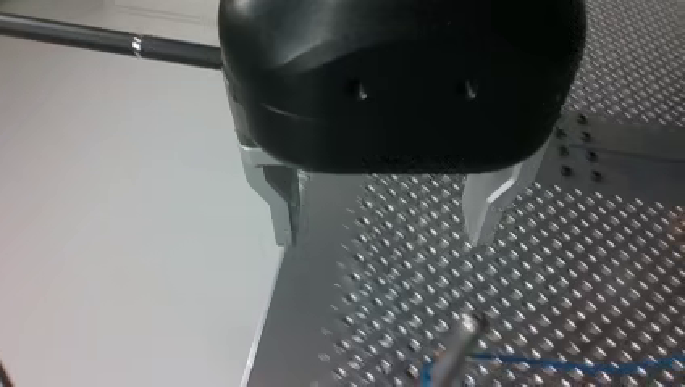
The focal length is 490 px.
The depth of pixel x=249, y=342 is 35.7 cm.
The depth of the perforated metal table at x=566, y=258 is 42.7 cm.
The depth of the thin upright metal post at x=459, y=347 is 21.3 cm.
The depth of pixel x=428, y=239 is 42.7 cm.
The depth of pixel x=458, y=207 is 45.4 cm.
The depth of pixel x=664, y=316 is 39.9 cm.
